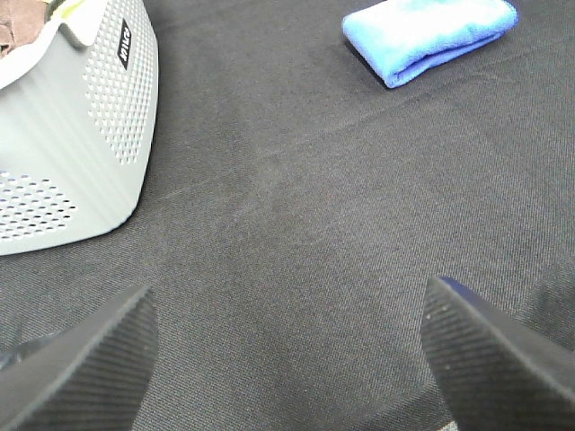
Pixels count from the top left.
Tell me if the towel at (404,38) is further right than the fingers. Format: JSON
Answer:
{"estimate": true}
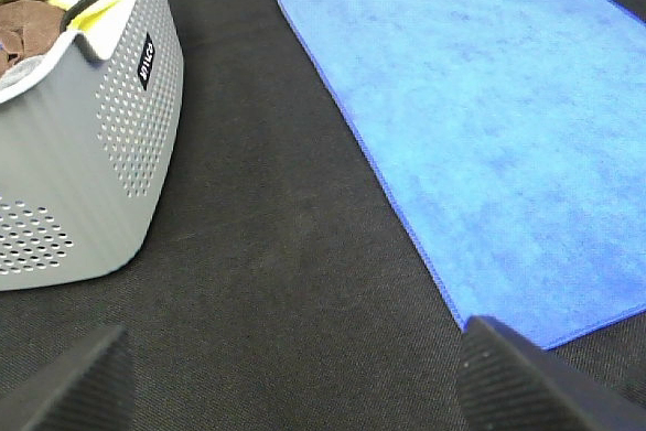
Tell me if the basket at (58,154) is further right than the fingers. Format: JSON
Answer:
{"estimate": false}
